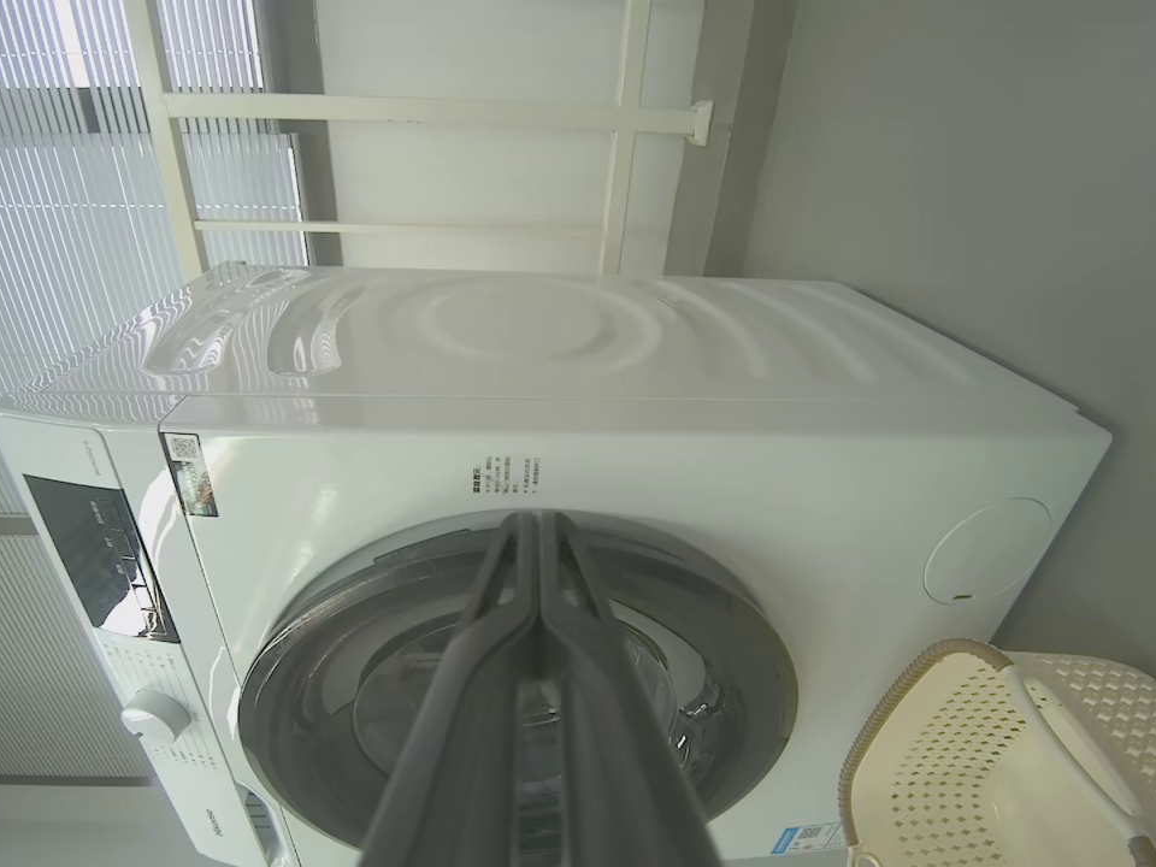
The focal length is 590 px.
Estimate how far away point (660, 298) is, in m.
0.653
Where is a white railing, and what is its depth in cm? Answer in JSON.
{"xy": [621, 118], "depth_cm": 101.1}
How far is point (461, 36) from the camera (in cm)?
98.3
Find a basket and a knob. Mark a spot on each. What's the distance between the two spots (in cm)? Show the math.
Basket: pixel (1044, 792), depth ≈ 47.1 cm
Knob: pixel (155, 718), depth ≈ 50.4 cm
Gap across the image ≈ 76.6 cm
Depth gap = 50.4 - 47.1 = 3.3 cm
Distance = √(gap across the image² + depth gap²) = √(76.6² + 3.3²) = 76.7 cm
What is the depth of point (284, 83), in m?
0.998
